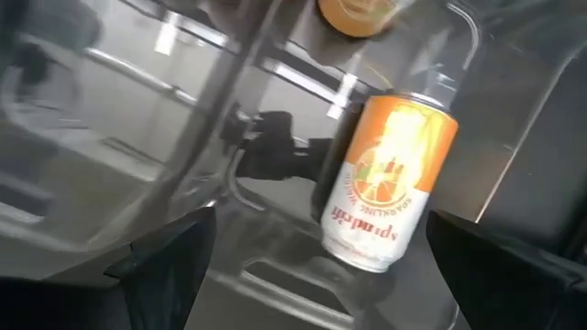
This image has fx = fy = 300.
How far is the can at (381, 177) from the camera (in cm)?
20.4
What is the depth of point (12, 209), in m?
0.248
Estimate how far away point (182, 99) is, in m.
0.246
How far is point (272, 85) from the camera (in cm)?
25.0
